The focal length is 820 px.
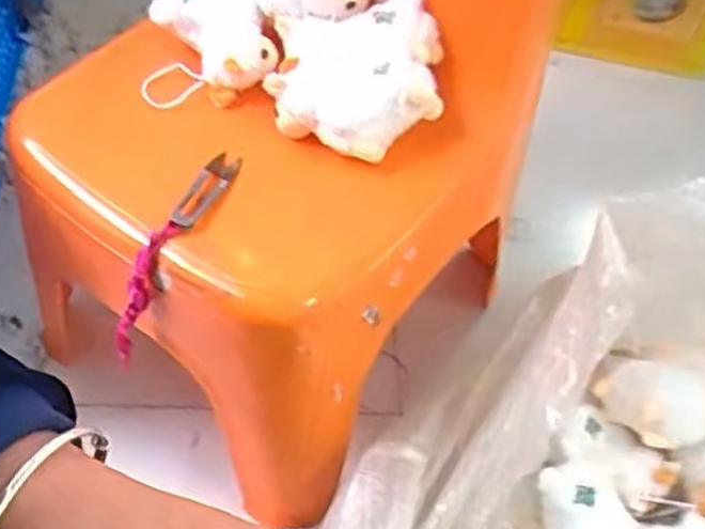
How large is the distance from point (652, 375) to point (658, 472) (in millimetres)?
85

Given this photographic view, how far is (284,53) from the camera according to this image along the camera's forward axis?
0.67m

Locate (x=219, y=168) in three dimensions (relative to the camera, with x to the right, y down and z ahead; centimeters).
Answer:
(-10.6, -7.6, 64.0)

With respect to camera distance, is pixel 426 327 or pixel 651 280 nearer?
pixel 651 280

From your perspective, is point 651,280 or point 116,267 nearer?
point 116,267

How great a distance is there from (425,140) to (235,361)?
0.744ft

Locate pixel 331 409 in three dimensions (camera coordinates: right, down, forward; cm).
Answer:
(-1.8, 11.8, 66.4)

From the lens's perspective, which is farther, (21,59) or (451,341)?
(21,59)

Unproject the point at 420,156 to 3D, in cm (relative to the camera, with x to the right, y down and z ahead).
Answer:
(5.1, -8.4, 65.0)

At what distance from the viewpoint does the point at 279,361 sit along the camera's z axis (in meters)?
0.58

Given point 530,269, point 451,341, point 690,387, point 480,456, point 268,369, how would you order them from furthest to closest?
point 530,269, point 451,341, point 690,387, point 480,456, point 268,369

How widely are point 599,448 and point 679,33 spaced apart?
666 mm

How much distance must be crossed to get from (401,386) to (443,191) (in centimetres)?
31.7

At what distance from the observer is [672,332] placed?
2.289ft

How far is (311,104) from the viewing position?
24.49 inches

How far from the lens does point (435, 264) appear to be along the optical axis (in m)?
0.65

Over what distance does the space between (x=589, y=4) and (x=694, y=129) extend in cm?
24.7

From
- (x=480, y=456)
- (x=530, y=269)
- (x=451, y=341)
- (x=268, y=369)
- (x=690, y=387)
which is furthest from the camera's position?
(x=530, y=269)

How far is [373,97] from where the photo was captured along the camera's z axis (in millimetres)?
617

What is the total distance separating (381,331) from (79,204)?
0.25m

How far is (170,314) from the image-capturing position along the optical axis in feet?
1.95

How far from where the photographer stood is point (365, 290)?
59.9cm

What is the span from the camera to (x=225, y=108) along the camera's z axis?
26.96 inches
